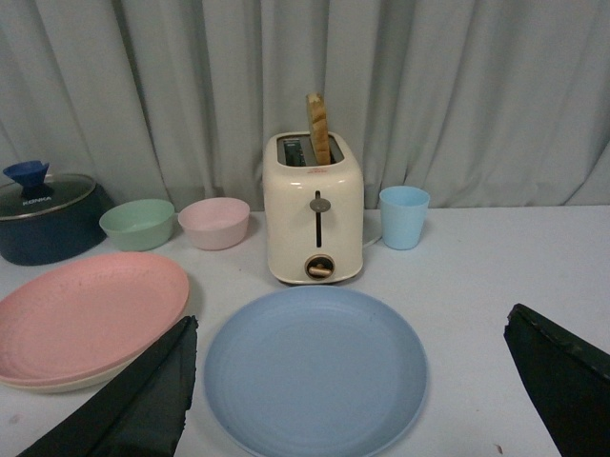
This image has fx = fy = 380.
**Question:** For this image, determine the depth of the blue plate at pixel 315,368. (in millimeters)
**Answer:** Maybe 396 millimeters.

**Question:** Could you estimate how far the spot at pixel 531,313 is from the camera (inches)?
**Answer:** Around 4 inches.

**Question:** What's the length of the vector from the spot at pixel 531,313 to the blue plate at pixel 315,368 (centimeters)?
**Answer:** Roughly 33 centimeters in a straight line.

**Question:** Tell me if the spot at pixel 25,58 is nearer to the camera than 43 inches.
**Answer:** Yes

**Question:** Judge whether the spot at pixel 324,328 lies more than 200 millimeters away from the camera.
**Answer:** Yes

